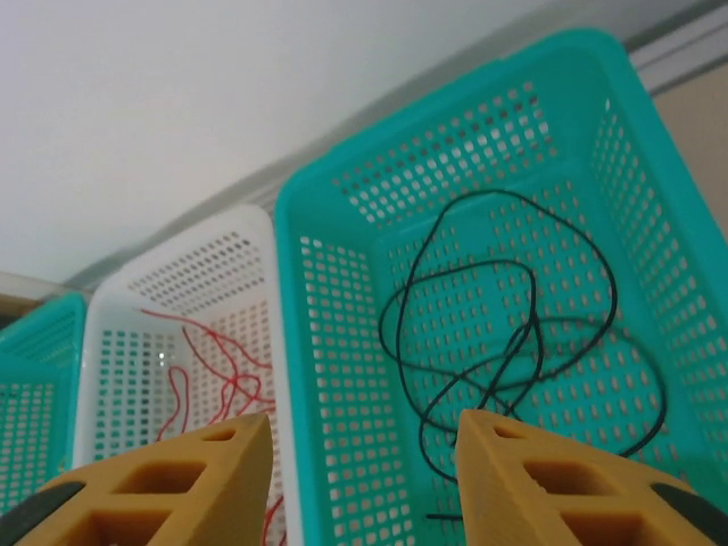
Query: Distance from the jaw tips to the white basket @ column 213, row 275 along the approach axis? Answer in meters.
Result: Approx. 0.345 m.
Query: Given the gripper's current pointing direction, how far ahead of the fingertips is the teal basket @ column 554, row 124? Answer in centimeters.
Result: Still 27.1 cm.
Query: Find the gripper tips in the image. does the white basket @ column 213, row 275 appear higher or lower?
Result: In the image, the white basket @ column 213, row 275 appears higher than the gripper tips.
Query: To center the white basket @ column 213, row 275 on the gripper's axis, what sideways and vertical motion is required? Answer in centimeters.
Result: It's 16.0 cm left and 14.3 cm down in the gripper's frame.
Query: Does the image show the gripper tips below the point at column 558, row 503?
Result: No.
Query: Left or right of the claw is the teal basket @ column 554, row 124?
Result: Right, as far as I can tell.
